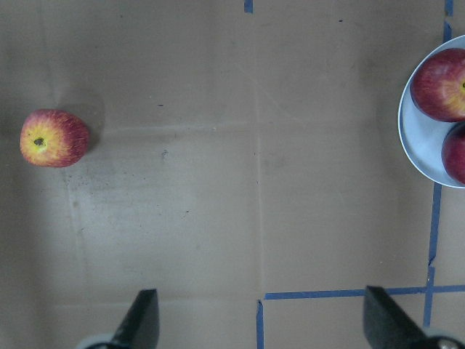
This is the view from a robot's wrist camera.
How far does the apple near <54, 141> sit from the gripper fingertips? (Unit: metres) 0.313 metres
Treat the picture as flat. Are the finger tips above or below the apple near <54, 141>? below
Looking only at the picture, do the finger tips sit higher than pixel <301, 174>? no
